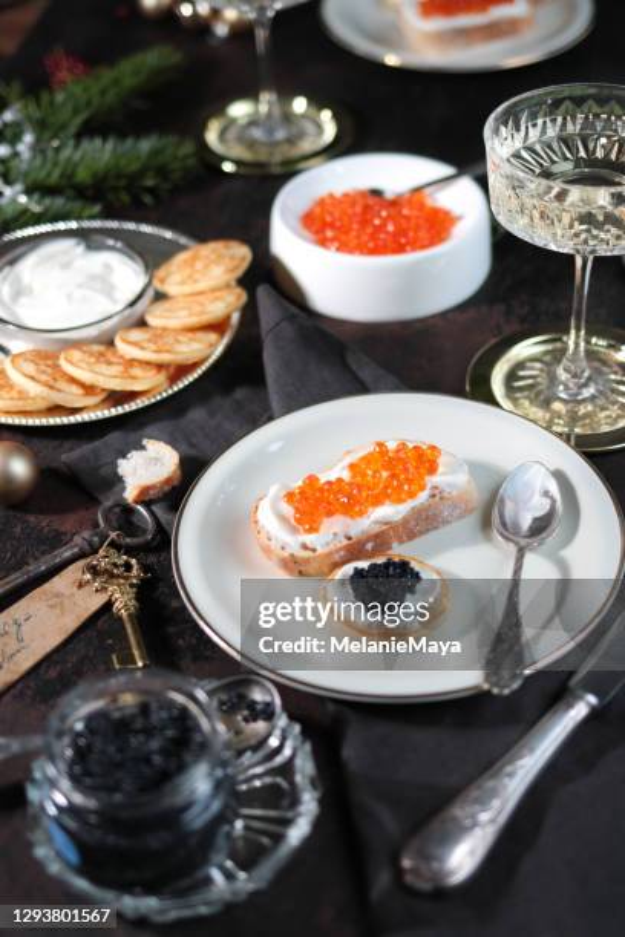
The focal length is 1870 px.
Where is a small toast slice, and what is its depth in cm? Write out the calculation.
Position in the image: (366, 528)
Edge pixels: (261, 548), (475, 493)
Size in pixels = sqrt((475 - 261)^2 + (548 - 493)^2) = 221 px
True size: about 10.0 cm
Depth = focal length * true size / size in pixels = 1870 * 10.0 / 221 = 84.6 cm
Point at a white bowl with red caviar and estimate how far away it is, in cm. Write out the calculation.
Position in the image: (383, 225)
Edge pixels: (271, 238), (489, 239)
Size in pixels = sqrt((489 - 271)^2 + (239 - 238)^2) = 218 px
True size: about 12.0 cm
Depth = focal length * true size / size in pixels = 1870 * 12.0 / 218 = 102.9 cm
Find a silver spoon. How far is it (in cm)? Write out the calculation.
Position in the image: (521, 530)
Edge pixels: (500, 692), (533, 463)
Size in pixels = sqrt((533 - 500)^2 + (692 - 463)^2) = 231 px
True size: about 10.5 cm
Depth = focal length * true size / size in pixels = 1870 * 10.5 / 231 = 85.0 cm
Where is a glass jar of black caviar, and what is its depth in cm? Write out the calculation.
Position in the image: (137, 781)
Edge pixels: (132, 674), (141, 888)
Size in pixels = sqrt((141 - 132)^2 + (888 - 674)^2) = 214 px
True size: about 8.2 cm
Depth = focal length * true size / size in pixels = 1870 * 8.2 / 214 = 71.7 cm
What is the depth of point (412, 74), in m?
1.26
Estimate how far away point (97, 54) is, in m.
1.31
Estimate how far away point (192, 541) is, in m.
0.84
